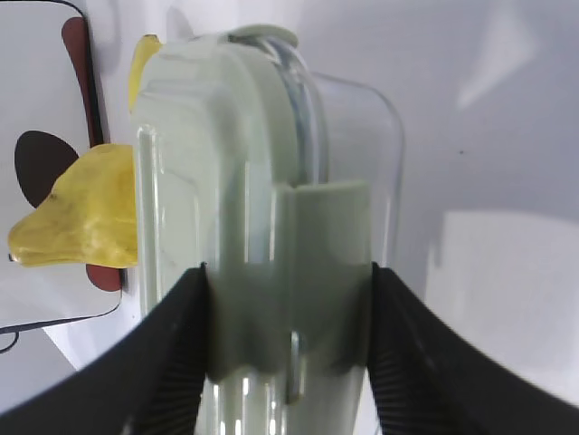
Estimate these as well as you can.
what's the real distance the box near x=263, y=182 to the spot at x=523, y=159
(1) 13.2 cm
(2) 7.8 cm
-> 2
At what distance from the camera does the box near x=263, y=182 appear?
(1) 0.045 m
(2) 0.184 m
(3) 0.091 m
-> 3
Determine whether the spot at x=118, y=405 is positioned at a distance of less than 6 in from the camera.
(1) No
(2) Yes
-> 2
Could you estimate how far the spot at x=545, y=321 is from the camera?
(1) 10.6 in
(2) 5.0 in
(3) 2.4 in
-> 2
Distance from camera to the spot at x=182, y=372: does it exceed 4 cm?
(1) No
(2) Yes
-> 2
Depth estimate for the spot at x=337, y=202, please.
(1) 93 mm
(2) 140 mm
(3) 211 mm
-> 1
